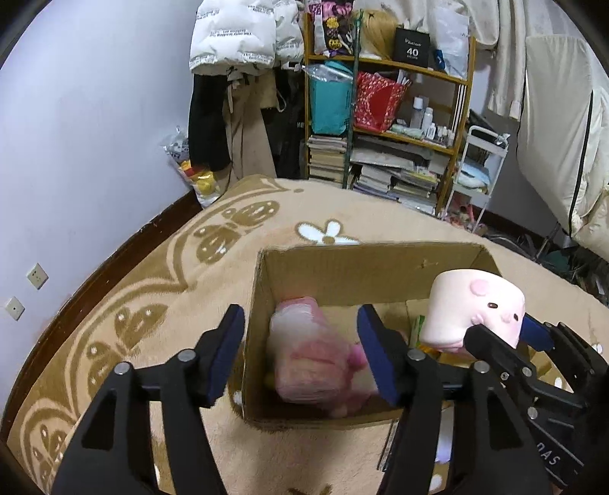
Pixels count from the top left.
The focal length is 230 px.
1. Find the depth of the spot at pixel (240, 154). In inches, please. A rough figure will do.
That's 40 in.
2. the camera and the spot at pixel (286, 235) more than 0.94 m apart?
no
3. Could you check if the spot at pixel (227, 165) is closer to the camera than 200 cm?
yes
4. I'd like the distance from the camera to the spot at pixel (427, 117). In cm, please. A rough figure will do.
Somewhere near 81 cm.
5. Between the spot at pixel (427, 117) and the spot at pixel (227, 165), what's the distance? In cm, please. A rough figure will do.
About 95 cm.
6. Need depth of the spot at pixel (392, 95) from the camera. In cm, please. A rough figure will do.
Looks like 74 cm.
